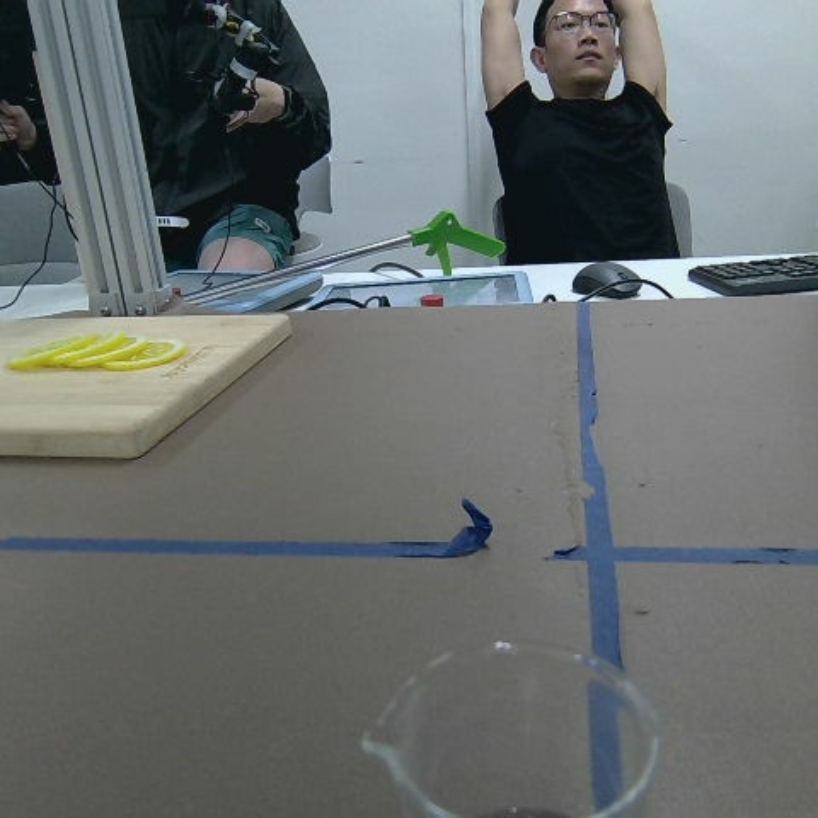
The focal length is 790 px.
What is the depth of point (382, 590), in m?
0.294
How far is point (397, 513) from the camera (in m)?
0.349
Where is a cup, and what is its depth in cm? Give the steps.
Location: (506, 728)
Opposite edges: (368, 729), (656, 729)
Span in pixels = 656 - 368 = 288 px
True span ≈ 8.2 cm
Distance = focal length · true span / span in pixels = 790 · 8.2 / 288 = 22.5 cm
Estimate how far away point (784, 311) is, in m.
0.608
